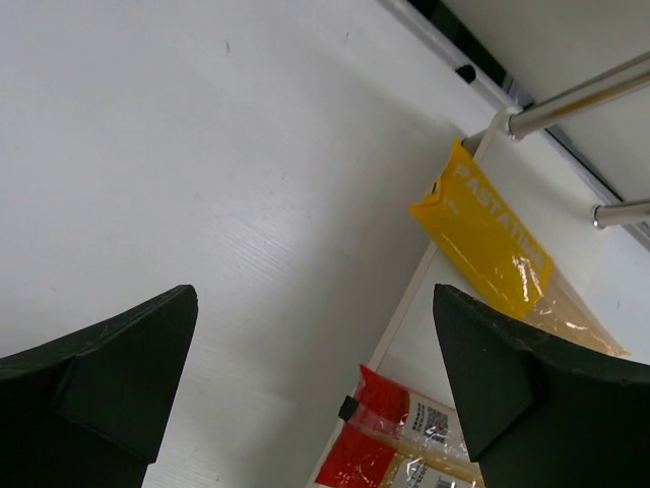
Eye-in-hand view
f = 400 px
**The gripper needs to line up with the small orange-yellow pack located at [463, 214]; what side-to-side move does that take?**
right 12.5 cm

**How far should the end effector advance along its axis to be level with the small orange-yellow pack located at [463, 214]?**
16.0 cm

